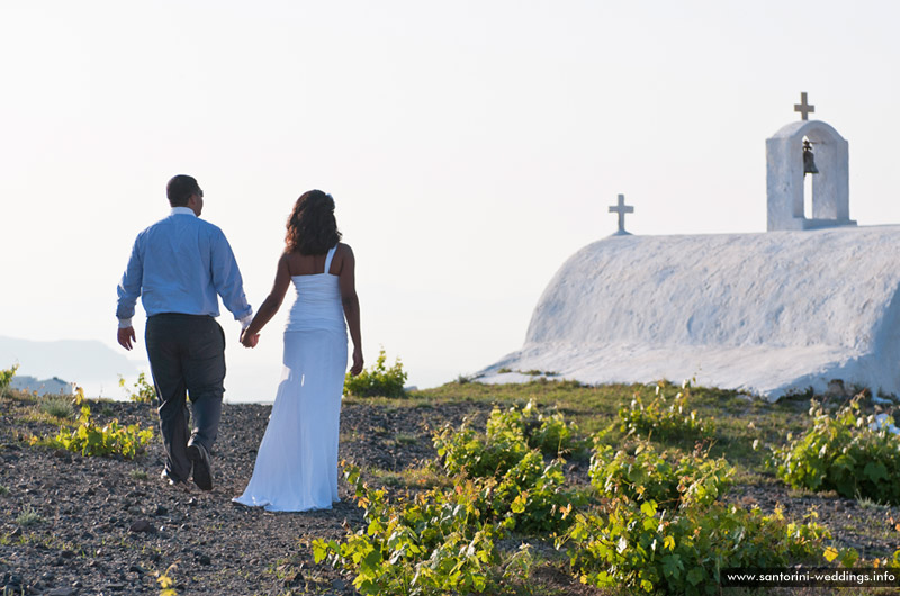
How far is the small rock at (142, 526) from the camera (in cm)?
1062.9
